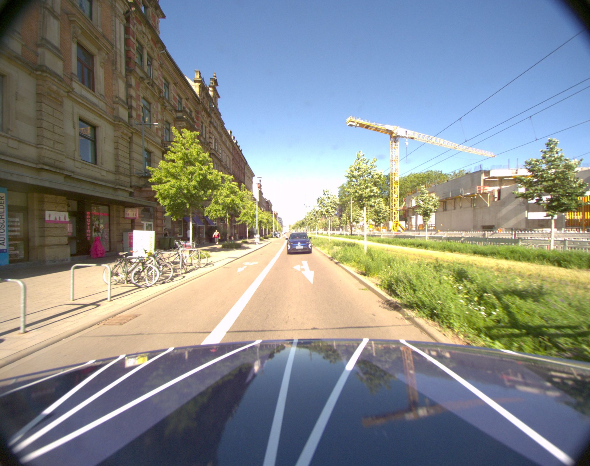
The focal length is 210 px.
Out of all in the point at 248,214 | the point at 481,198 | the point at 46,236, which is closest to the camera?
the point at 46,236

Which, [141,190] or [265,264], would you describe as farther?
[141,190]

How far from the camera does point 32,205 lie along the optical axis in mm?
8770

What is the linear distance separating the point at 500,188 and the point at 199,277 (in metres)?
39.7

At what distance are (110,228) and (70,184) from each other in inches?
127

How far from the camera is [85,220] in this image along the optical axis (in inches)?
426

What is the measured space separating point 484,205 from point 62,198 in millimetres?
45562

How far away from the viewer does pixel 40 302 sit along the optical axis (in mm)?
4991

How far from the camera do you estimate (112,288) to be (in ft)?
19.7

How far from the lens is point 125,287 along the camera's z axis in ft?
18.0

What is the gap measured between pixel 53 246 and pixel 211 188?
7596 millimetres

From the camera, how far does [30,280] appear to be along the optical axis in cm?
694

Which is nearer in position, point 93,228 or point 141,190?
point 93,228

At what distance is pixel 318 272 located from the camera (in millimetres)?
8480

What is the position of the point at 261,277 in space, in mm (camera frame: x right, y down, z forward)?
(-1348, 1639, 8059)

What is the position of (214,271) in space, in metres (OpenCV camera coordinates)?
(-3.72, 1.63, 9.38)

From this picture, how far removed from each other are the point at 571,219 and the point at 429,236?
30.1 metres

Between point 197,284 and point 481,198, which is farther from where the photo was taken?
point 481,198

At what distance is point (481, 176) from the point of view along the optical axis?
32.4m

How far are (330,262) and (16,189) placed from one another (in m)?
12.5

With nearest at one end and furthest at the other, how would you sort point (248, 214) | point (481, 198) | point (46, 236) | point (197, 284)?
point (197, 284) → point (46, 236) → point (248, 214) → point (481, 198)

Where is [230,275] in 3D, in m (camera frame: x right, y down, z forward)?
(-2.70, 1.66, 8.57)

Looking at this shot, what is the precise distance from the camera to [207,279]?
792 cm
